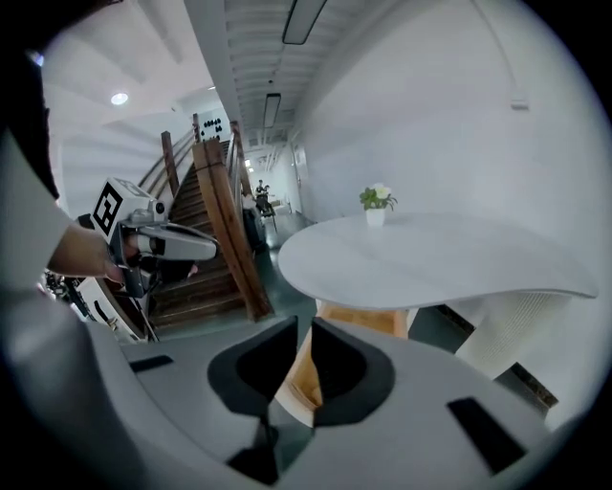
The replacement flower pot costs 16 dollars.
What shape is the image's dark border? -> Roughly circular, from a fisheye lens
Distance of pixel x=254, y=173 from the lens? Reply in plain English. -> I'd estimate 380.6 centimetres.
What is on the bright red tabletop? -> The tabletop is white or grey, not red; a potted plant is on it
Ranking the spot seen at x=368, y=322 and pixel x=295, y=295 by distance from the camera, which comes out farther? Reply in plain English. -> My answer is pixel x=295, y=295.
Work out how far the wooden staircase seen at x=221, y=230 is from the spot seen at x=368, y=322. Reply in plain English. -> Around 90.9 centimetres.
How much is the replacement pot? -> 16 dollars
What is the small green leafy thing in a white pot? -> Plant
